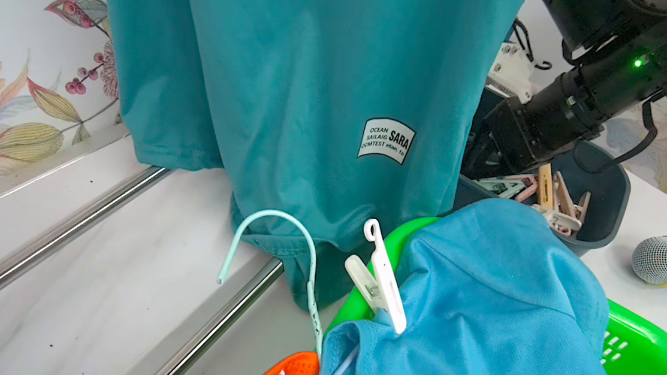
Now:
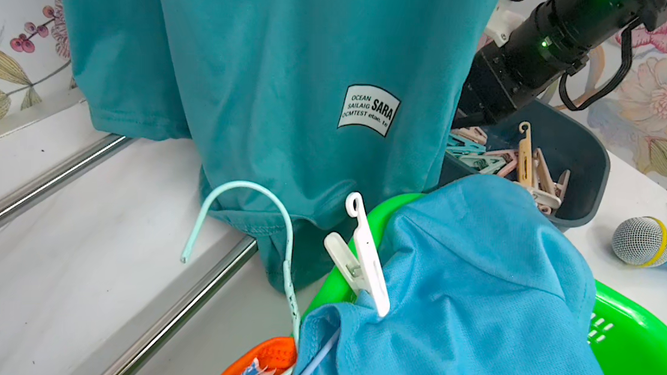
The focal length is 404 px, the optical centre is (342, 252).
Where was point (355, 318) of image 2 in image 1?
[373, 334]
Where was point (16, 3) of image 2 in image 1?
[71, 52]
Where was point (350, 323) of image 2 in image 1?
[368, 339]
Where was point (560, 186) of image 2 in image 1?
[580, 208]
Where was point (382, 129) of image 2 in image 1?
[399, 157]
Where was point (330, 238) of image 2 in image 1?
[350, 260]
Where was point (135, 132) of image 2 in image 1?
[173, 164]
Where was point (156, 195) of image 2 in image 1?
[191, 221]
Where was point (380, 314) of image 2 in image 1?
[397, 331]
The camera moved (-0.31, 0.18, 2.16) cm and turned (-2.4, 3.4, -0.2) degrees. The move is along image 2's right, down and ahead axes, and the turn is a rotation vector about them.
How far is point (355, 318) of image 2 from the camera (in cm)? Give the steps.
Same point in image 1: (373, 334)
Lens distortion: small
With the camera's turn undone = (373, 334) rotated by (2.4, -3.4, 0.2) degrees = (349, 316)
Parallax in x = 349 - 355 = -6 px, too small to triangulate
Depth ≈ 22.3 cm
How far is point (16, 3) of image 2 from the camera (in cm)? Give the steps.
Same point in image 1: (71, 52)
Lens distortion: small, but non-square pixels can throw off triangulation
Depth ≈ 37.5 cm
